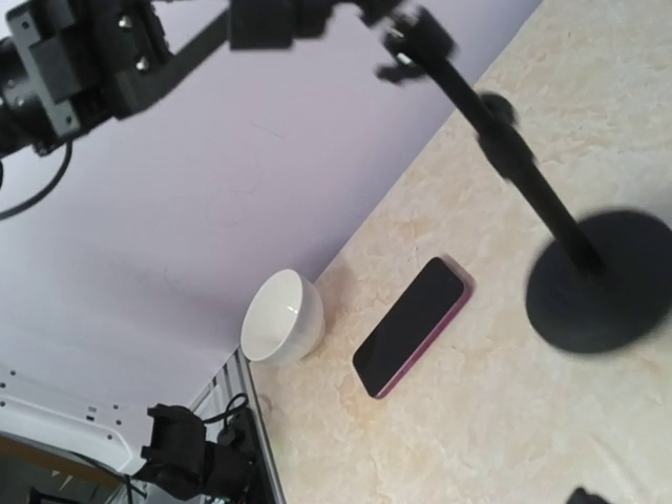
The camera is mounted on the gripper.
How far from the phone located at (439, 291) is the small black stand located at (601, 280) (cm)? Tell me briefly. Best guess: 19.5 centimetres.
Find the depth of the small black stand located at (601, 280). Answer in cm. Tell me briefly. Roughly 33.3 centimetres.
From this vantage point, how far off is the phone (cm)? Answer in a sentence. I'd estimate 51.2 centimetres.
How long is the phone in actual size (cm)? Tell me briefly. 15.2 centimetres end to end.
